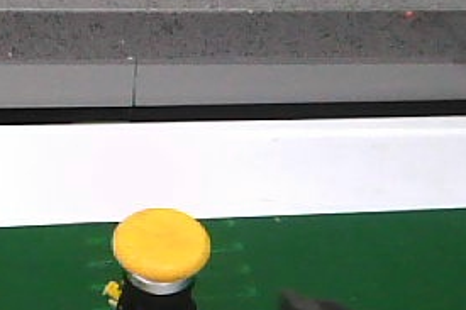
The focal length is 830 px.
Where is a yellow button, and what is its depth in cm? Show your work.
Location: (161, 244)
Endpoints: (112, 245), (209, 245)
Span in the image = 209 − 112 = 97 px
Real span ≈ 3.8 cm
Depth = focal length × real span / span in the image = 830 × 3.8 / 97 = 32.5 cm
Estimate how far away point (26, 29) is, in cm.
56.0
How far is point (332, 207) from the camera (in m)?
0.56
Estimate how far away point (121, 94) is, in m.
0.61
